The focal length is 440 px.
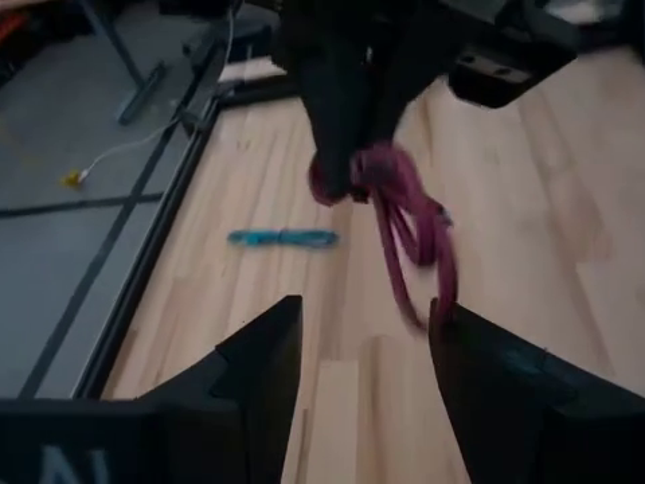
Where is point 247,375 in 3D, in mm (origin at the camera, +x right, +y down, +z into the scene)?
(-11, 20, 66)

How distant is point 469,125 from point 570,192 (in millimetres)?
195

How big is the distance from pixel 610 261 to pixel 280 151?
0.50 meters

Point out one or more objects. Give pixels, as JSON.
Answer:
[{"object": "teal cable", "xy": [284, 238]}]

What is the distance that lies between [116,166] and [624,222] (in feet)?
8.25

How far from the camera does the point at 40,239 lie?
7.073 feet

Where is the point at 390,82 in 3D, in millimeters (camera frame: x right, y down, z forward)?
(27, -63, 171)

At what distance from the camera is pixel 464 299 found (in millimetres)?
470

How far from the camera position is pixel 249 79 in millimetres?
899

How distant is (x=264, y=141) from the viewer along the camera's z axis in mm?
759

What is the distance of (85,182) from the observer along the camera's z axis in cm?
242.8

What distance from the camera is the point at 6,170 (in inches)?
107.03

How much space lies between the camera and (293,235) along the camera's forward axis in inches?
22.95

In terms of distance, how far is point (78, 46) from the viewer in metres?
3.95

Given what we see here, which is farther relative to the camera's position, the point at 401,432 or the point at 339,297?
the point at 339,297

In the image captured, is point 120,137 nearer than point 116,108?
Yes

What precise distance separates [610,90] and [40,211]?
2.57 meters

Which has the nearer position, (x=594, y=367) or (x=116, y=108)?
(x=594, y=367)
